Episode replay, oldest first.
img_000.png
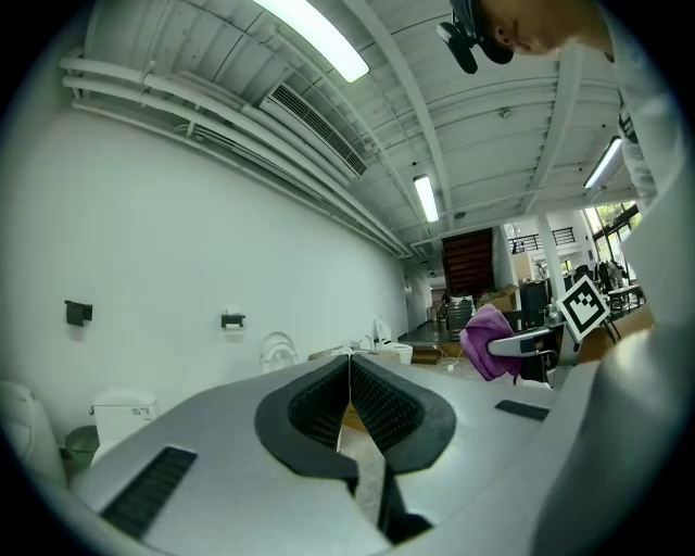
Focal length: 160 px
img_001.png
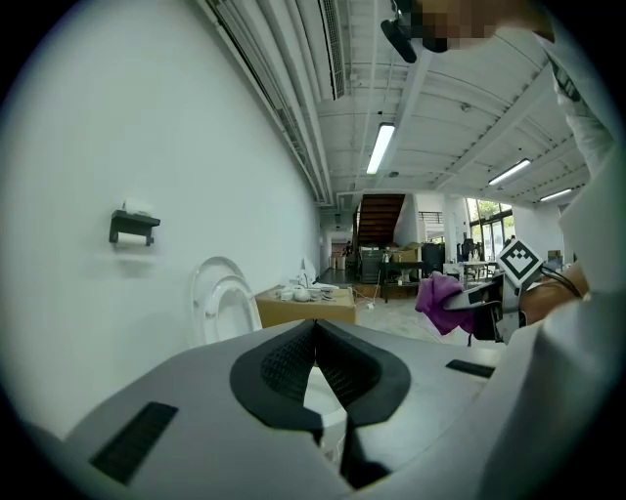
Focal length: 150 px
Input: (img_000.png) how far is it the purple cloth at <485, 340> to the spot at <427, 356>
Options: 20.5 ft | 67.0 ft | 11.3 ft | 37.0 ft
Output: 11.3 ft
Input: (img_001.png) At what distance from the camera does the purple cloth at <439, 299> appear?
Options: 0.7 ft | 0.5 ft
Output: 0.7 ft
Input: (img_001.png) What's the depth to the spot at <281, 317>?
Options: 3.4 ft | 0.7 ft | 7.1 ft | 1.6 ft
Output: 3.4 ft
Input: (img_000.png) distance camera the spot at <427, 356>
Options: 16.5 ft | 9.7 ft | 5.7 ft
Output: 9.7 ft
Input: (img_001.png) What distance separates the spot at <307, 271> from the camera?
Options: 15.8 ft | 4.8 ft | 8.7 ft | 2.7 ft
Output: 8.7 ft
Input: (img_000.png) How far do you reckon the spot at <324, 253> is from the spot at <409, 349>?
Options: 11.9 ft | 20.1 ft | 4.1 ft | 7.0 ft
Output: 7.0 ft
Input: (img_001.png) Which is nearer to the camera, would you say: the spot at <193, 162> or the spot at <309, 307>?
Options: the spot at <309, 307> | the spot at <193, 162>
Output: the spot at <193, 162>
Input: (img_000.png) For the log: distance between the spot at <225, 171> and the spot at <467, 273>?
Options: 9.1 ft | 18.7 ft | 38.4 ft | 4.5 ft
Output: 18.7 ft
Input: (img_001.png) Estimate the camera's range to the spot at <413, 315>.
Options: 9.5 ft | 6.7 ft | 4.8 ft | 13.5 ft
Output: 6.7 ft
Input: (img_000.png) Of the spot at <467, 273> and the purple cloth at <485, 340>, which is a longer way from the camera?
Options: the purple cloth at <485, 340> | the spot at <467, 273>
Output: the spot at <467, 273>
